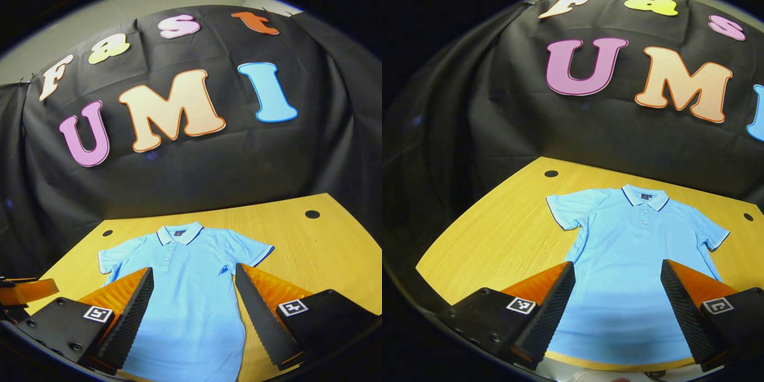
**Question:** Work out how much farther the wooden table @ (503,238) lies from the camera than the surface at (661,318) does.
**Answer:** Something like 20.1 centimeters.

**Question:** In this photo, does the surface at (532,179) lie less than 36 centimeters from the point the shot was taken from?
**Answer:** no

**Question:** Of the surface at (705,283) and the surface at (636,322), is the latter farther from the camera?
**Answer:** yes

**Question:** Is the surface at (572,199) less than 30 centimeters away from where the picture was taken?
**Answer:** no

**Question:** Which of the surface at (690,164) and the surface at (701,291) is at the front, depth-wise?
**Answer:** The surface at (701,291).

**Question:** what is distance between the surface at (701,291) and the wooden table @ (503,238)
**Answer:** Looks like 42.2 centimeters.

